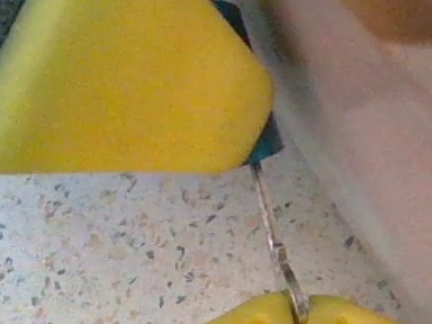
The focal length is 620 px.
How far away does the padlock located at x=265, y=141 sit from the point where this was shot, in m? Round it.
It's about 0.09 metres away.
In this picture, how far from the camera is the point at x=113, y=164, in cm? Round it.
I'd estimate 8 centimetres.
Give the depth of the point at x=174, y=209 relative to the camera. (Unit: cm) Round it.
17 centimetres from the camera.
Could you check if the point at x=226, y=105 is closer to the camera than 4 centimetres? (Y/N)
N.
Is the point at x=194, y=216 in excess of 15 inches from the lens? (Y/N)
N.
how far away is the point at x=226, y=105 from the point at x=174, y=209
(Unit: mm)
Somewhere around 92 millimetres.
